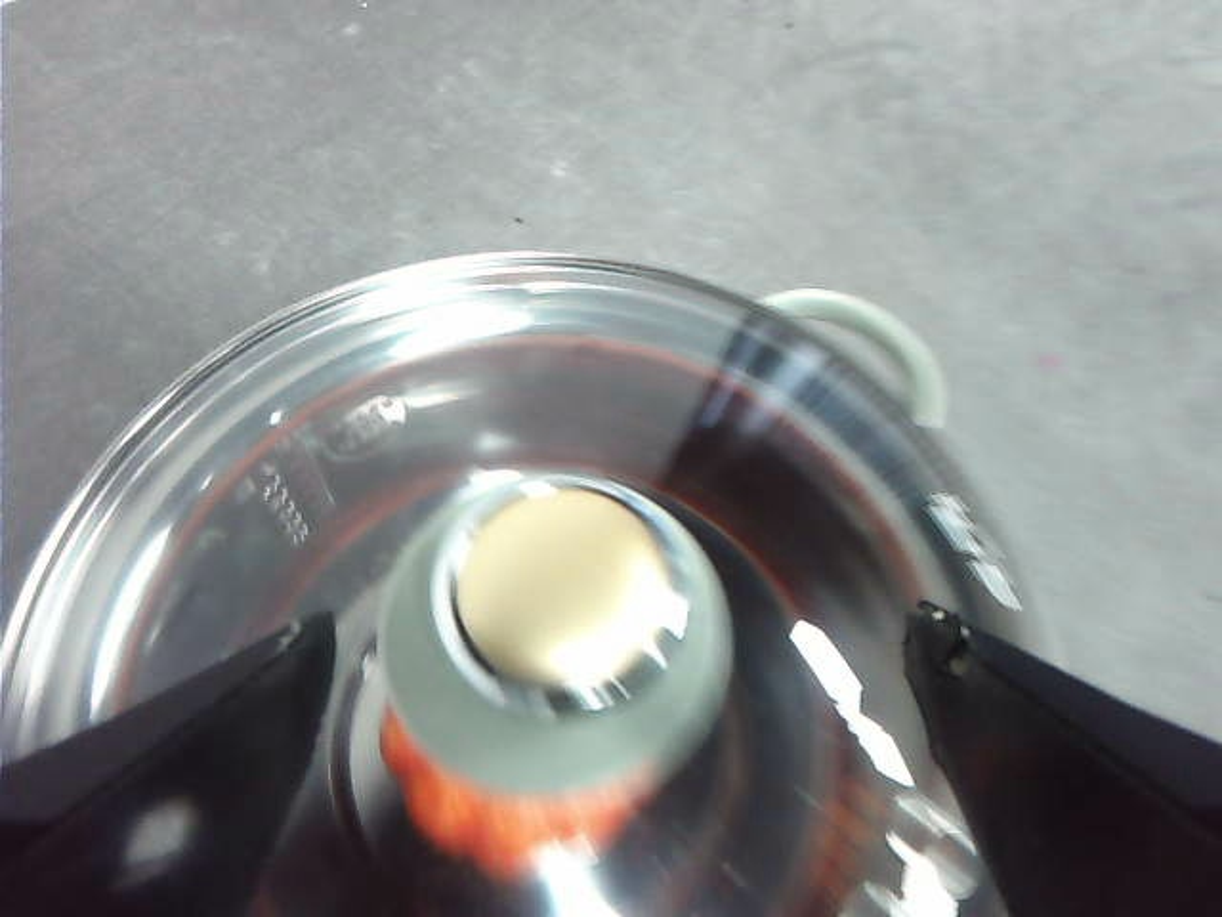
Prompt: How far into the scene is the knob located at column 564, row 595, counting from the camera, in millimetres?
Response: ~160 mm

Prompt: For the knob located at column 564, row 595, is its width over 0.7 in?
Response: Yes

